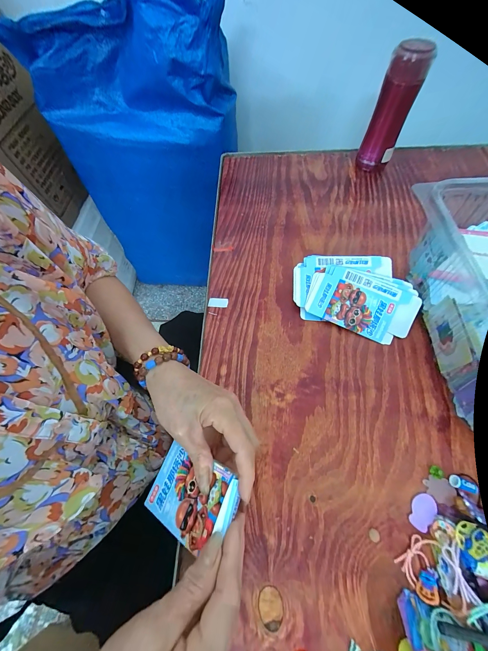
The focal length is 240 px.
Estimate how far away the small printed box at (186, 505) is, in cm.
22.6
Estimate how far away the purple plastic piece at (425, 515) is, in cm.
25.8
